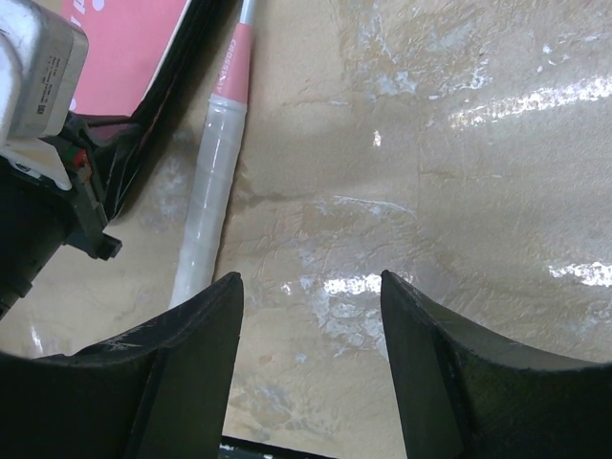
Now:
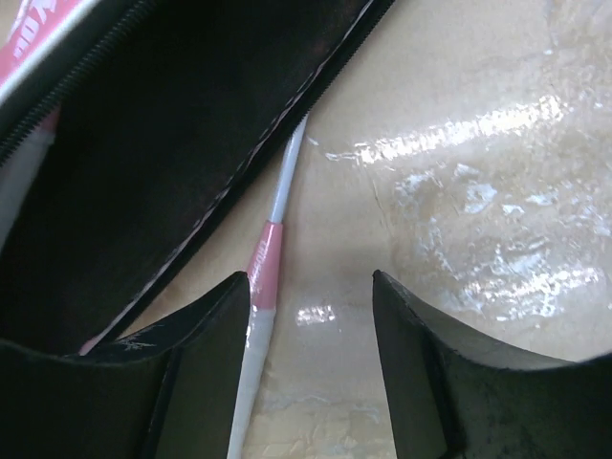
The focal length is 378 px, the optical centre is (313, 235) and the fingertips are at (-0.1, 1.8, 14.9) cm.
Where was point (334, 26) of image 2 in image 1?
out of view
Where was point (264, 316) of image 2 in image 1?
[235, 107]
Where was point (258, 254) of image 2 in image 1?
[228, 52]
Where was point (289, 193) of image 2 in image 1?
[259, 1]
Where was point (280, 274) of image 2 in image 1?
[251, 75]
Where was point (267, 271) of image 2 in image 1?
[237, 65]
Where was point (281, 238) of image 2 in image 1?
[251, 44]
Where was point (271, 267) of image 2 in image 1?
[239, 62]
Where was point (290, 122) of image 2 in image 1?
out of view
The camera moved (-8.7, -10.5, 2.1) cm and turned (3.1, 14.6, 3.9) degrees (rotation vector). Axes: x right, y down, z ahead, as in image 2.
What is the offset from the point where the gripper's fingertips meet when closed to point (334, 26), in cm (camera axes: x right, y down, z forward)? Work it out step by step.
In image 1: out of view, so can't triangulate
Estimated depth ~ 17.7 cm
Right of the camera = (x - centre x) * depth / focal length = (334 - 313) * 17.7 / 378 = 1.0 cm
Down from the camera = (y - centre y) * depth / focal length = (26 - 235) * 17.7 / 378 = -9.8 cm
Offset = (right, down, depth) - fingertips = (1.0, -9.8, 17.7) - (-0.1, 1.8, 14.9) = (1.1, -11.6, 2.8) cm
Between the fingers? no
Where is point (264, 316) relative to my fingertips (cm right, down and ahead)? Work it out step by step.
In image 1: (235, 107)
Lens distortion: small
Without the rotation = (235, 107) rotated by (-3.1, -14.6, -3.9) degrees = (120, 128)
Parallax in y = 128 - 316 = -188 px
Pixels from centre = 128 - 235 = -107 px
Depth = (focal length * move down - pixels from centre * move ahead) / parallax = (378 * (-10.5) - (-107) * 2.1) / (-188) = (-3969 - (-224.7)) / (-188) = -3744.3 / (-188) = 19.9 cm
Right of the camera = (x - centre x) * depth / focal length = (264 - 313) * 19.9 / 378 = -2.6 cm
Down from the camera = (y - centre y) * depth / focal length = (316 - 235) * 19.9 / 378 = 4.3 cm
Offset = (right, down, depth) - fingertips = (-2.6, 4.3, 19.9) - (-0.1, 1.8, 14.9) = (-2.5, 2.5, 5.0) cm
Between the fingers? no
